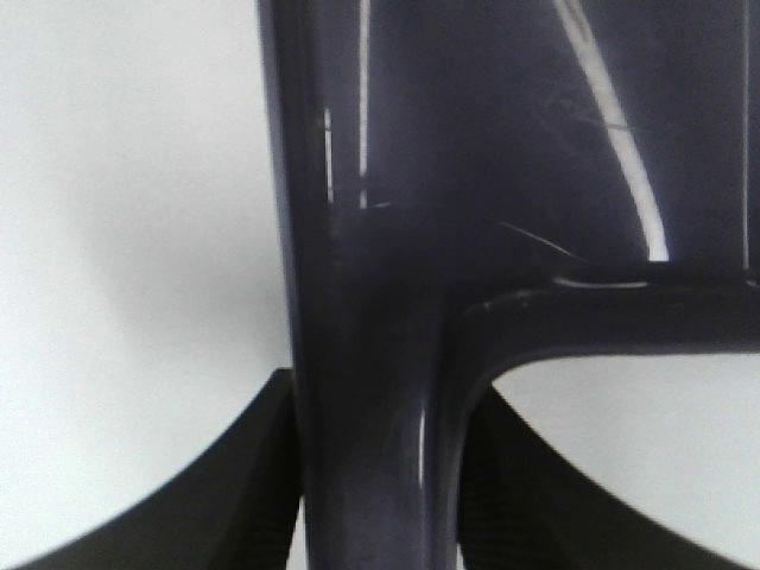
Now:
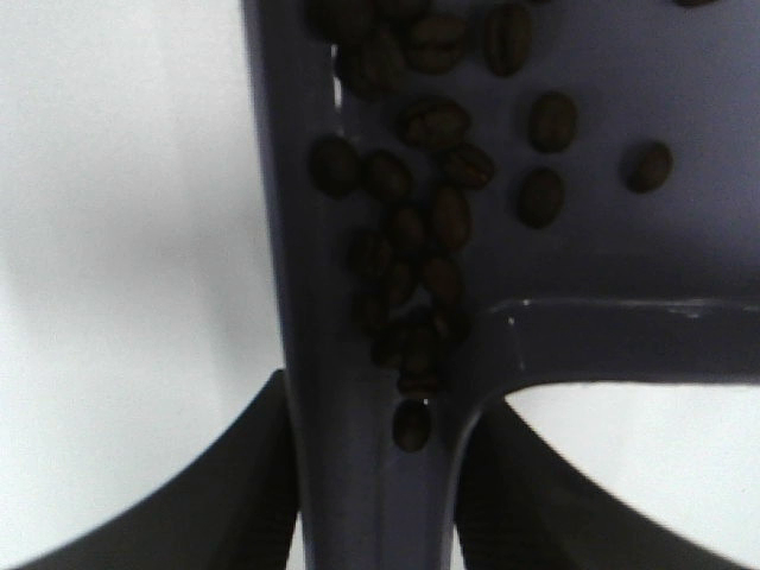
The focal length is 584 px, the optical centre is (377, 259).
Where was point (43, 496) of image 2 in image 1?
[70, 414]
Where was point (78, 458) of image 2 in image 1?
[89, 362]
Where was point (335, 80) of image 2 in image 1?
out of view
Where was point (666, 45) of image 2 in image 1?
out of view
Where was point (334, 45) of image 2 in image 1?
out of view
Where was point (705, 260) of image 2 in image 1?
out of view
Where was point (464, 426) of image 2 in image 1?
on the gripper
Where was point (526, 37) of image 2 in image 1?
out of view
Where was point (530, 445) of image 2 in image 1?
on the gripper
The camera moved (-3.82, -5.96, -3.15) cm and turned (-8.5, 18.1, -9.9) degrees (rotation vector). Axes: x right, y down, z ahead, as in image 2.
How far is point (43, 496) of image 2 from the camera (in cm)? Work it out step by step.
In image 1: (70, 414)
Lens distortion: small
With the camera's turn undone = (70, 414) rotated by (8.5, -18.1, 9.9) degrees = (-233, 267)
Parallax in x = -233 − 43 = -276 px
Pixels from centre = -233 − 377 = -610 px
Depth = (focal length × move right − pixels from centre × move ahead) / parallax = (584 × (-3.82) − (-610) × (-3.15)) / (-276) = (-2230.88 − 1921.5) / (-276) = -4152.38 / (-276) = 15.0 cm
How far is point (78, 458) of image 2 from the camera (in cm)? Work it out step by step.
In image 1: (89, 362)
Lens distortion: small
With the camera's turn undone = (89, 362) rotated by (8.5, -18.1, 9.9) degrees = (-198, 207)
Parallax in x = -198 − 78 = -276 px
Pixels from centre = -198 − 377 = -575 px
Depth = (focal length × move right − pixels from centre × move ahead) / parallax = (584 × (-3.82) − (-575) × (-3.15)) / (-276) = (-2230.88 − 1811.25) / (-276) = -4042.13 / (-276) = 14.6 cm
